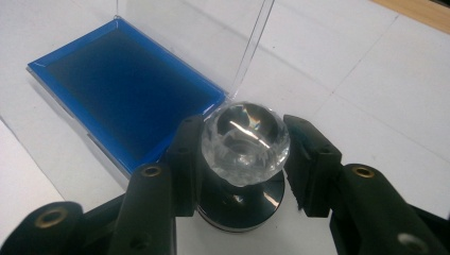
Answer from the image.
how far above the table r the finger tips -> 0.045 m
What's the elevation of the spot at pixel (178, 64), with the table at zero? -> 0.016 m
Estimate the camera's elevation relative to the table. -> 0.146 m
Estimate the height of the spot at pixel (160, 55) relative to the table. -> 0.015 m
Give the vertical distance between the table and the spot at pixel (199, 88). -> 0.015 m
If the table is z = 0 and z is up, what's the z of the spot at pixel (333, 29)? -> 0.000 m
